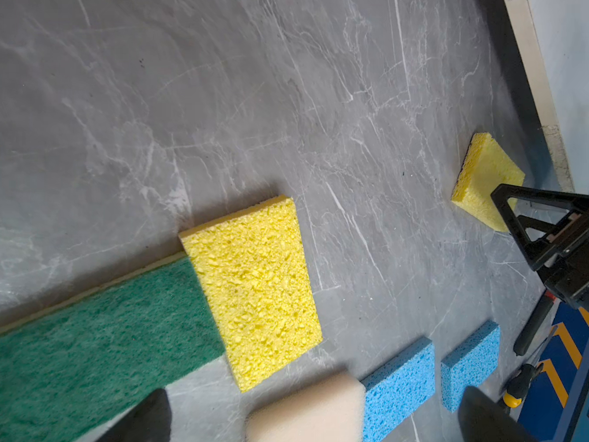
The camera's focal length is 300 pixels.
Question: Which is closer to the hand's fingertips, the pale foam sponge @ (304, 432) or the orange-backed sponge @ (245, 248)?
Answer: the orange-backed sponge

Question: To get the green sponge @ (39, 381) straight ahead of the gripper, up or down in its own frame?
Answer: down

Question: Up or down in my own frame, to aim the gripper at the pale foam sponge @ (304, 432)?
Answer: down

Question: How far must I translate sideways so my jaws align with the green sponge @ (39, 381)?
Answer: 137 millimeters left

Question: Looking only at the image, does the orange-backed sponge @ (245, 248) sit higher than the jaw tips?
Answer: yes

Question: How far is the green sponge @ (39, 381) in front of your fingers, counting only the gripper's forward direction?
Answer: about 38 millimeters

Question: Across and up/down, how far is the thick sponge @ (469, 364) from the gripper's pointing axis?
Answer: 211 millimeters right, then 247 millimeters down

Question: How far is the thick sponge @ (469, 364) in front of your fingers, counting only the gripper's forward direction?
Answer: about 229 millimeters

